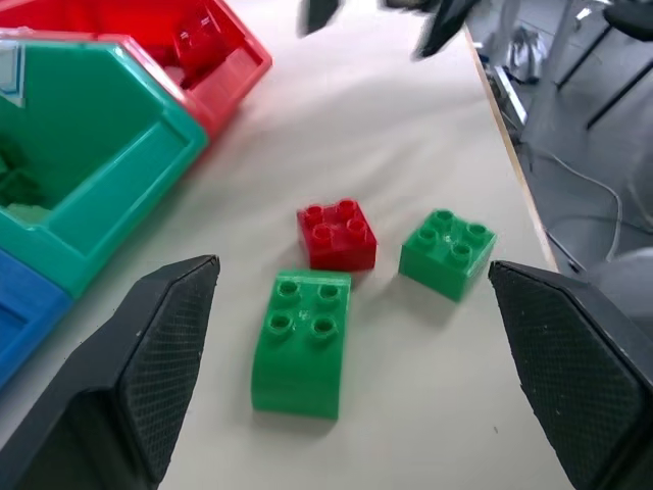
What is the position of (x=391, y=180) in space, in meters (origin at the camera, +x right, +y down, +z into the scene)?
(0.040, -0.041, 0.247)

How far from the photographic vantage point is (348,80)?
0.356m

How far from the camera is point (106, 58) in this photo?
0.698 ft

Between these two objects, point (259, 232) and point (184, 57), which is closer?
point (259, 232)

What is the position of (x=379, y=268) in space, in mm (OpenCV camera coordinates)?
(26, 11, 198)

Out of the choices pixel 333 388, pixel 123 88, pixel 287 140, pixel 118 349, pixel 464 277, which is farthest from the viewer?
pixel 287 140

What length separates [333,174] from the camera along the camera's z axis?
256 mm

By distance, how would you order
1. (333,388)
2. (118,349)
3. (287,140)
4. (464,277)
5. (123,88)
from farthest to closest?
(287,140) → (123,88) → (464,277) → (333,388) → (118,349)

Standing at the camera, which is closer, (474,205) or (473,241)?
(473,241)

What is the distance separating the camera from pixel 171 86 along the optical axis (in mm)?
227

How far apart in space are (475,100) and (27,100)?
0.307 metres

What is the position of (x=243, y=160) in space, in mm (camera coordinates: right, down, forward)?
(-56, -58, 272)

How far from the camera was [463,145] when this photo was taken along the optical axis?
0.272m

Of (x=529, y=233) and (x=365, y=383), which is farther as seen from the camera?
(x=529, y=233)

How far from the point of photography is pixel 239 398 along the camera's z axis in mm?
152

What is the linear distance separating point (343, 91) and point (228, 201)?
0.162 meters

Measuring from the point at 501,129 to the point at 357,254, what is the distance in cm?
17.2

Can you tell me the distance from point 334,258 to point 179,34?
0.821 ft

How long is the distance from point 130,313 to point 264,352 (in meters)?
0.078

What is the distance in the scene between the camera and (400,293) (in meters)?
0.187

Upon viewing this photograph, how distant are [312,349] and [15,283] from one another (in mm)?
107

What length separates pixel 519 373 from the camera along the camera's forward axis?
8.9cm

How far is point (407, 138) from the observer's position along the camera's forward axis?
0.281 m
